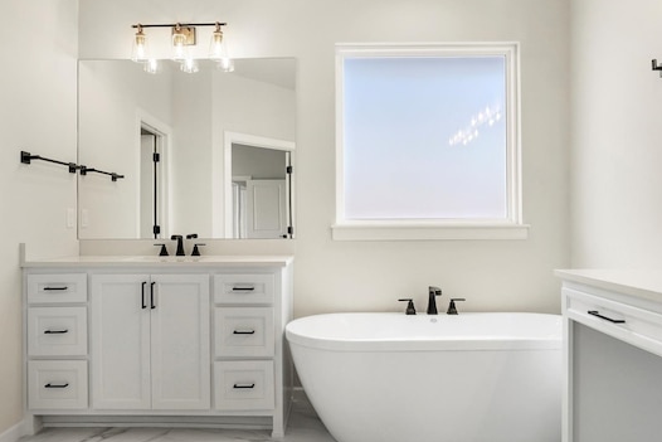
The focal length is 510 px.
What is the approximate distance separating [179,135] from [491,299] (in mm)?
2124

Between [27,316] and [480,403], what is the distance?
7.25 ft

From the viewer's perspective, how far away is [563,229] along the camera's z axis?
304cm

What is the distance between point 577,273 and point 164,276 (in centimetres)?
187

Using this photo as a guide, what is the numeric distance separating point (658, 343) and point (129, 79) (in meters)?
3.00

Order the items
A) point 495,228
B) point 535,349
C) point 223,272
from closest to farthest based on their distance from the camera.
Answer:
1. point 535,349
2. point 223,272
3. point 495,228

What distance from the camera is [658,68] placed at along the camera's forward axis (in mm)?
2156

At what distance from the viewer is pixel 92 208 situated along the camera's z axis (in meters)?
3.11

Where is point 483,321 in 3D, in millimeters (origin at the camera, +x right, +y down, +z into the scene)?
(872, 575, 2882)

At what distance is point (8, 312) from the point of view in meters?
2.44

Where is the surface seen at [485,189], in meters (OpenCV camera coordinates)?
(0.96, -0.19, 3.18)

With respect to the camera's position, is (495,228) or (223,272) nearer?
(223,272)

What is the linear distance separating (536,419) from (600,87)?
1.74m

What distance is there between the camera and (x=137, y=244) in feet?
10.2

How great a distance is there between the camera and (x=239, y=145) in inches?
121

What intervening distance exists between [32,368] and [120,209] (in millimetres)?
1021

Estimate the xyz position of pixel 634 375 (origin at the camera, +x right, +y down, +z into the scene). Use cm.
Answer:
(116, 59, 191)

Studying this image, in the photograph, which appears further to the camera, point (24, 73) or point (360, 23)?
point (360, 23)

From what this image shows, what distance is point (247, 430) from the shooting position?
2.58 meters

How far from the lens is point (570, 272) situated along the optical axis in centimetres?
191

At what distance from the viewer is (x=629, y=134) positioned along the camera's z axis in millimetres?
2442

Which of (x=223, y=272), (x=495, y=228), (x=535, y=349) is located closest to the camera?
(x=535, y=349)
